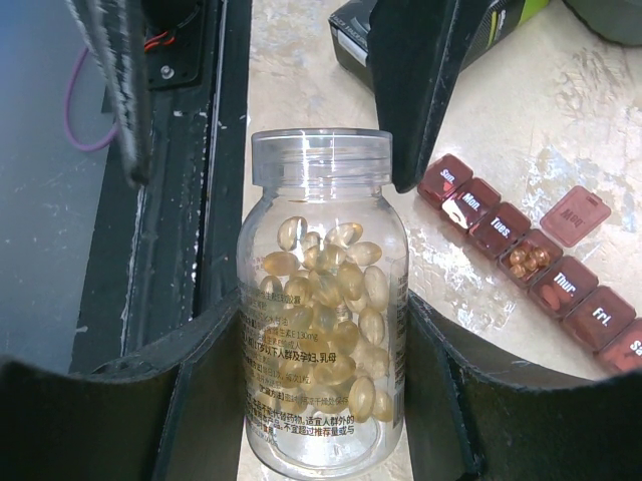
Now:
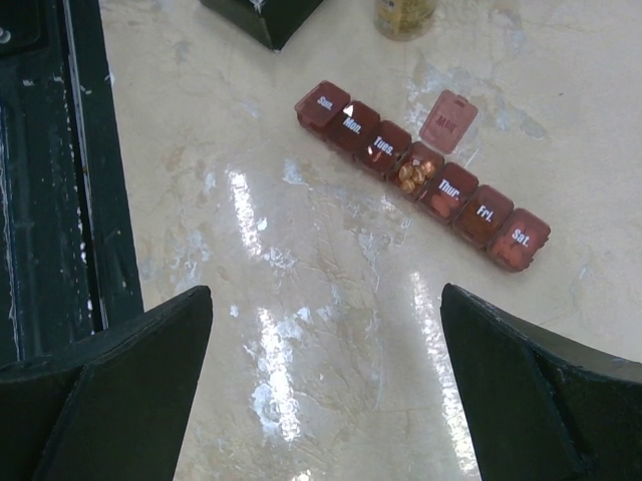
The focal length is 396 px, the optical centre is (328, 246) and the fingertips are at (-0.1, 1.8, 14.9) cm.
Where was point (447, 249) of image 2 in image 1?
[551, 343]
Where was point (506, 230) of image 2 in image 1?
[622, 339]
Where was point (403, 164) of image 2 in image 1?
[516, 248]
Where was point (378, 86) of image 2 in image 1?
[500, 166]
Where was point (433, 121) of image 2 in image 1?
[558, 213]
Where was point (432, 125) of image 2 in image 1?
[556, 216]
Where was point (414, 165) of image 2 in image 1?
[528, 251]
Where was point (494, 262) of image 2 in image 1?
[604, 368]
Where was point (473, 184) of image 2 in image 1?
[593, 284]
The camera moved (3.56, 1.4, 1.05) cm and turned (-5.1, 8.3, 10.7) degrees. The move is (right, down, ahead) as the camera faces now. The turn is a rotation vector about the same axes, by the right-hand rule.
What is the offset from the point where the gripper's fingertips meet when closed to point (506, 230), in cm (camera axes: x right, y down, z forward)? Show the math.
Match in image 1: (622, 339)
Lens distortion: too large to triangulate
Depth by eye ≈ 26.6 cm
Right of the camera = (x − centre x) × depth / focal length = (506 − 328) × 26.6 / 396 = 12.0 cm
Down from the camera = (y − centre y) × depth / focal length = (230 − 246) × 26.6 / 396 = -1.1 cm
From the fingertips = (right, down, depth) − fingertips = (12.0, -1.1, 26.6) − (-0.1, 1.8, 14.9) = (12.1, -2.9, 11.7) cm
Would closing now pinch that exact spot? no
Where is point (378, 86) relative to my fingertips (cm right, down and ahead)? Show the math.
Match in image 1: (500, 166)
Lens distortion: small
Corrected for the turn = (500, 166) rotated by (5.1, -8.3, -10.7) degrees = (419, 109)
Disparity in x = 419 − 378 = 41 px
Pixels from centre = 419 − 328 = 91 px
Depth = (focal length × move right − pixels from centre × move ahead) / disparity = (396 × 3.56 − 91 × 1.05) / 41 = (1409.76 − 95.55) / 41 = 1314.21 / 41 = 32.1 cm
Right of the camera = (x − centre x) × depth / focal length = (378 − 328) × 32.1 / 396 = 4.1 cm
Down from the camera = (y − centre y) × depth / focal length = (86 − 246) × 32.1 / 396 = -13.0 cm
From the fingertips = (right, down, depth) − fingertips = (4.1, -13.0, 32.1) − (-0.1, 1.8, 14.9) = (4.2, -14.8, 17.2) cm
Would closing now pinch that exact spot? no
